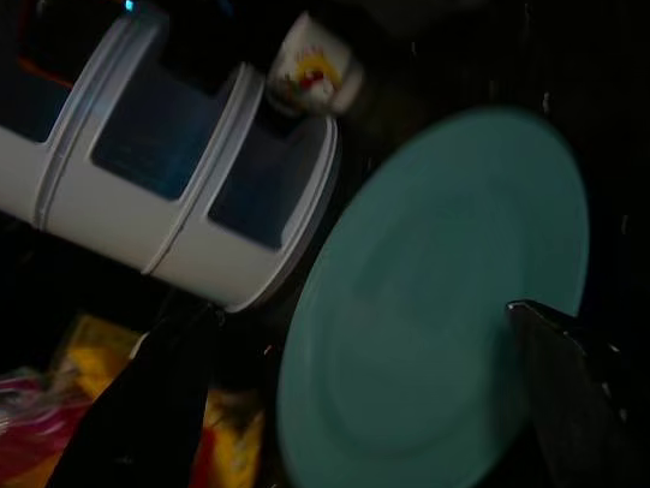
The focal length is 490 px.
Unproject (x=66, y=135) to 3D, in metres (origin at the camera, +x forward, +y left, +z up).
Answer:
(0.374, 0.198, 0.083)

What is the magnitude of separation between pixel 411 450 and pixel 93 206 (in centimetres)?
32.0

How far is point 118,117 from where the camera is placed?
1.308 feet

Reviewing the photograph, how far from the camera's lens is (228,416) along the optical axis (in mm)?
335

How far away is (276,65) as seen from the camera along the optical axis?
0.484 meters

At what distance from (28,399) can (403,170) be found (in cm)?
28.3

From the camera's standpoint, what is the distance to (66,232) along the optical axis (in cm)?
41.4

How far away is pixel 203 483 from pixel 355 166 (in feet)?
0.854

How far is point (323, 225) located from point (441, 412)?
0.809 feet

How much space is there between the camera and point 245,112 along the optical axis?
1.429 feet

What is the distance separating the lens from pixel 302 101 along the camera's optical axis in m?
0.502

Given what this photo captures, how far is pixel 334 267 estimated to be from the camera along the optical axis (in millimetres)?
320

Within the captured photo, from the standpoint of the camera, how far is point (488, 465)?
5.86 inches

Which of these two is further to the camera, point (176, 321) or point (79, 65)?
point (79, 65)

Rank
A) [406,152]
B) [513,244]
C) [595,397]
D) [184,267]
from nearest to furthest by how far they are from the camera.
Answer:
[595,397] → [513,244] → [406,152] → [184,267]

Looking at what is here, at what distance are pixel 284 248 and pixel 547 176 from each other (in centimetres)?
27.0

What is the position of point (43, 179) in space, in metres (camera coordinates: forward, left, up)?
(0.378, 0.218, 0.050)

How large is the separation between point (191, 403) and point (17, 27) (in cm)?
41.6

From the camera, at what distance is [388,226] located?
0.291 meters

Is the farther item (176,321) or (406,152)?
(406,152)

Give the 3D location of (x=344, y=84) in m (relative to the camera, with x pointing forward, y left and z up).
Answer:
(0.486, -0.019, 0.159)

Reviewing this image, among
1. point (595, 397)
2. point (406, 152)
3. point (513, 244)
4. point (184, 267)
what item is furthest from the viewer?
point (184, 267)

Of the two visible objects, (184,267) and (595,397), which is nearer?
(595,397)
